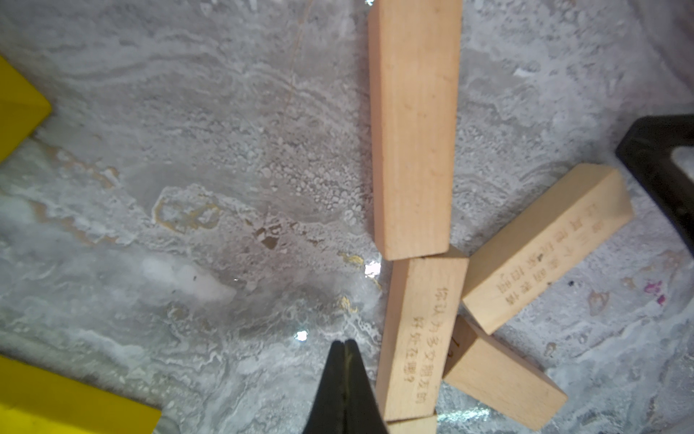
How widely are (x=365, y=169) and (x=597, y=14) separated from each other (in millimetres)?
100

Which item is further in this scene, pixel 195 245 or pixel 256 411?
pixel 256 411

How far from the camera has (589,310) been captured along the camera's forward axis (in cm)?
13.0

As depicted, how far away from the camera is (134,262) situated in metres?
0.09

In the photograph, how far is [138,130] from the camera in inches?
3.02

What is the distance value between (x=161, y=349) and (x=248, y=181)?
7.5 cm

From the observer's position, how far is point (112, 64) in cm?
7.1

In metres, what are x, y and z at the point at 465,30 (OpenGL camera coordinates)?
(0.042, 0.059, -0.084)

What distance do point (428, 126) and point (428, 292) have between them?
0.186 ft

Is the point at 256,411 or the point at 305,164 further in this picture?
the point at 256,411

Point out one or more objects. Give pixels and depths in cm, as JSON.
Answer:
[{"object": "slanted bars", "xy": [541, 247], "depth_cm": 9.6}]

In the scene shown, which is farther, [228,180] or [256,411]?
[256,411]

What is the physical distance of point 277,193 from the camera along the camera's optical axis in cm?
8.8

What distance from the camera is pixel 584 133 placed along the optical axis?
10.1 centimetres

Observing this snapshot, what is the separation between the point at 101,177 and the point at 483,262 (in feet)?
0.47

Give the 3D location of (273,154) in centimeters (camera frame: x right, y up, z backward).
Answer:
(-2.5, 1.9, -8.5)

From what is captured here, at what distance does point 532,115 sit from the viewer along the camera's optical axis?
9.6 cm

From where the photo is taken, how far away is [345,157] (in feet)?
0.29
